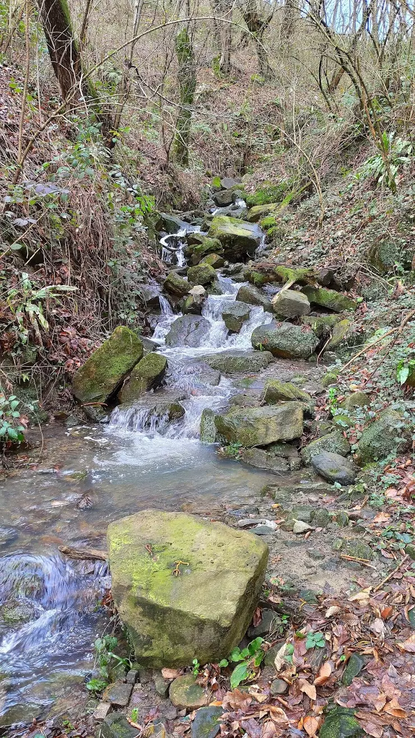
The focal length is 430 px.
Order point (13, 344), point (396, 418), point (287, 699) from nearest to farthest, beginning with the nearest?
1. point (287, 699)
2. point (396, 418)
3. point (13, 344)

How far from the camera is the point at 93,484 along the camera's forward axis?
16.6 feet

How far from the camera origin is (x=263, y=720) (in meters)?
2.16

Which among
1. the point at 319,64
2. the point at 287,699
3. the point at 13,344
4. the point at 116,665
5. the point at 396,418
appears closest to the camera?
the point at 287,699

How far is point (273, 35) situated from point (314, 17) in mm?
7113

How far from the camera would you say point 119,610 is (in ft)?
8.94

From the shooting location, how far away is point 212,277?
10562mm

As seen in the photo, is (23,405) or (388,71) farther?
(388,71)

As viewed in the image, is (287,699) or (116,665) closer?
(287,699)

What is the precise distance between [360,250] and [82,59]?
6.23 meters

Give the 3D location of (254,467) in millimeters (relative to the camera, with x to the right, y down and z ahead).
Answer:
(596, 1245, 5402)

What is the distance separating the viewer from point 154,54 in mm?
11977

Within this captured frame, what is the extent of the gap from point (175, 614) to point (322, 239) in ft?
31.3

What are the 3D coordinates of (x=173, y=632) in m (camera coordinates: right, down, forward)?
(-0.20, 1.58, 2.58)

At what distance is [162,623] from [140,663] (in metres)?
0.37

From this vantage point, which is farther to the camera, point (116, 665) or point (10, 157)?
point (10, 157)

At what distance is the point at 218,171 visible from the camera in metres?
17.5

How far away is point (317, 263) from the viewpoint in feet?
32.6

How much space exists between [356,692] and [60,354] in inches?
221

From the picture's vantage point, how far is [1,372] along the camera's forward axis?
5.36 m

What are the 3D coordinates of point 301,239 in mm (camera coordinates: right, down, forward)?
(2438, -3355, 11148)

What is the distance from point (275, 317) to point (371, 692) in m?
7.69

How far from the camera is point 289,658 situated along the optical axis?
2.40 m
